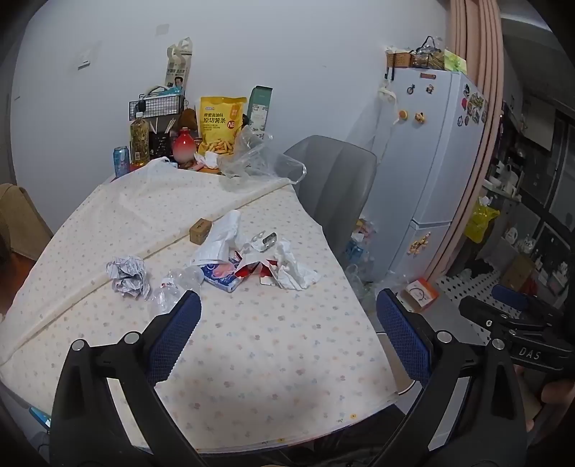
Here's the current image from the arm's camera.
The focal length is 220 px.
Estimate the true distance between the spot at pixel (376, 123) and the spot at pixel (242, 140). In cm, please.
It's about 103.6cm.
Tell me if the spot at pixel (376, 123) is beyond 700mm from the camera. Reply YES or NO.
YES
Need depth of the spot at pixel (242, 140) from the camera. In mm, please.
The depth is 575mm.
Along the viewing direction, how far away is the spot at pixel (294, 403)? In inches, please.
Somewhere near 7.6in.
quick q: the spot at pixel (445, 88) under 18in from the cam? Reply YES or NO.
NO
